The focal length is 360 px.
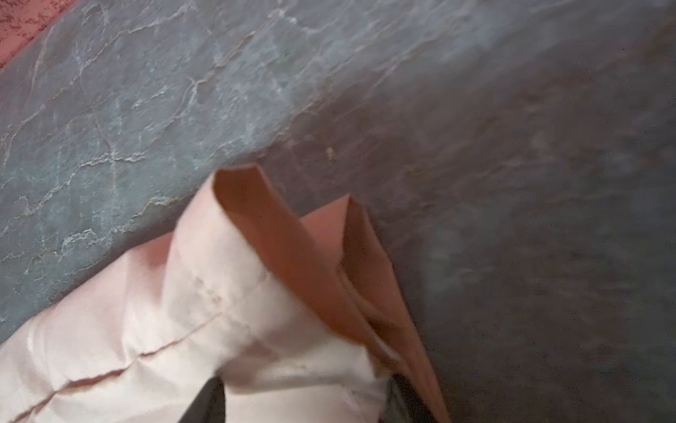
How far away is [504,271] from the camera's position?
0.096m

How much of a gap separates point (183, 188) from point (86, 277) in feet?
0.288

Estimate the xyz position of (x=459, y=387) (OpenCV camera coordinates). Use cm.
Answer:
(3.1, 4.2, 9.8)

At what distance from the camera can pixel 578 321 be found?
0.089m

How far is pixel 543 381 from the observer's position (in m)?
0.090

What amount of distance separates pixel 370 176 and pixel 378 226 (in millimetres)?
15

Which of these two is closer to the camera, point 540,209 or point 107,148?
point 540,209

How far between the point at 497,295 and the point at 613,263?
0.97 inches

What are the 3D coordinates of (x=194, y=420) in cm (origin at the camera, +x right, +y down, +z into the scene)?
(-3.1, 4.2, 7.6)

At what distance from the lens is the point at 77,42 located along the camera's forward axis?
0.226 meters

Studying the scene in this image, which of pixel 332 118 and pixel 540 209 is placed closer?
pixel 540 209

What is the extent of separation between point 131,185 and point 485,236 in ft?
0.548

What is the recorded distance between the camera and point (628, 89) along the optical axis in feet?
0.291

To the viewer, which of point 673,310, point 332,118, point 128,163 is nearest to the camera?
point 673,310

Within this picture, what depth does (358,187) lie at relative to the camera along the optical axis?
11.7 cm

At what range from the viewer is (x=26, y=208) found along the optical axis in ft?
0.772

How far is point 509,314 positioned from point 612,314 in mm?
20

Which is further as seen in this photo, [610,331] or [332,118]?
[332,118]

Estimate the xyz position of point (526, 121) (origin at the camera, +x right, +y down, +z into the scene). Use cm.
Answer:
(4.8, -2.2, 9.7)

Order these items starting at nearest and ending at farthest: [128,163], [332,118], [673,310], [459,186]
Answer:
[673,310], [459,186], [332,118], [128,163]

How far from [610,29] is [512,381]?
0.082 metres

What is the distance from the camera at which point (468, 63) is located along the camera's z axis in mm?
106

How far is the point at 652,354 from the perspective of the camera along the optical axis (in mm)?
82
